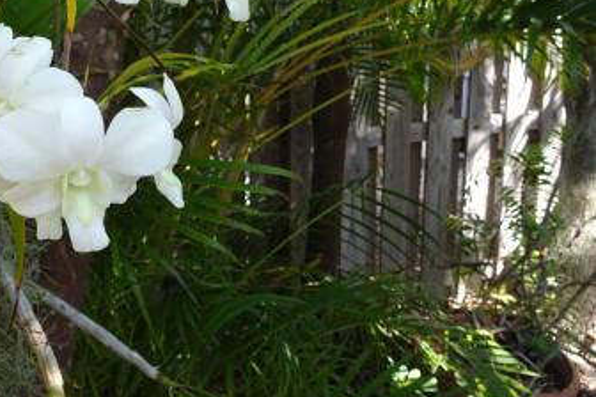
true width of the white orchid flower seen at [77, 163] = 6.7cm
